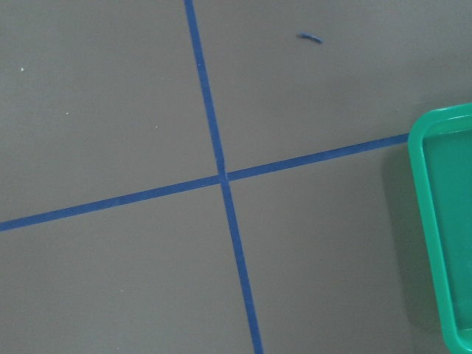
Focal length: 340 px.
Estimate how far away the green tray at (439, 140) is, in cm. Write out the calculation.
True size ≈ 21.1 cm
Edges: (440, 109), (440, 316)
Size in the image = 316 - 109 = 207 px
Depth = focal length × true size / size in the image = 340 × 21.1 / 207 = 34.7 cm
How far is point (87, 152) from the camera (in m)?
0.39
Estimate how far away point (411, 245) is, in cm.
38.2
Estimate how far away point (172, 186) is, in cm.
39.0
